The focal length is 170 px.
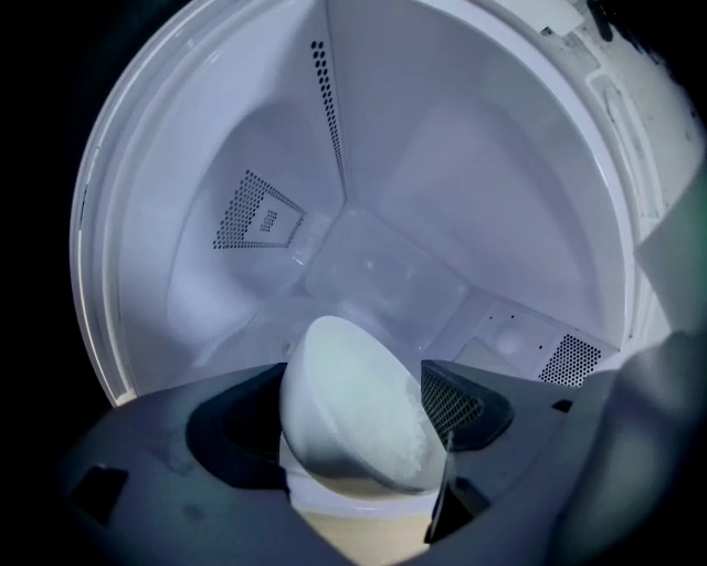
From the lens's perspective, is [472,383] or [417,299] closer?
[472,383]

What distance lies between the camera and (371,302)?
293 millimetres

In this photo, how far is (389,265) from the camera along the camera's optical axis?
11.16 inches

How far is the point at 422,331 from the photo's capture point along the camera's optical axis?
0.978 ft

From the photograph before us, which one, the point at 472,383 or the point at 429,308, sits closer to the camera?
the point at 472,383

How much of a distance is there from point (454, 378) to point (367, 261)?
238 mm

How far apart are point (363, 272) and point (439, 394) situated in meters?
0.232

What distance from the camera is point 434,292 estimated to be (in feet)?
0.943

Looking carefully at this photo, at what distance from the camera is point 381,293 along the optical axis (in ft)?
0.956

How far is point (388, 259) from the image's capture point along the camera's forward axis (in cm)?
28.1

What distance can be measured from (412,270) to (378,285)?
0.066 metres

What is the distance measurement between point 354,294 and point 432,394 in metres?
0.226

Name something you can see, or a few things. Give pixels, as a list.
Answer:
- white bowl (357,406)

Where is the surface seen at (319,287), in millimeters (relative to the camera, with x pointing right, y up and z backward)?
(-63, -11, -286)

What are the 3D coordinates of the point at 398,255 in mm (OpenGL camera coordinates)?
(72, 44, -280)

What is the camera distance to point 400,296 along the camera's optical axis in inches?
11.50

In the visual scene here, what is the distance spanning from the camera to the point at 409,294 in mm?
291
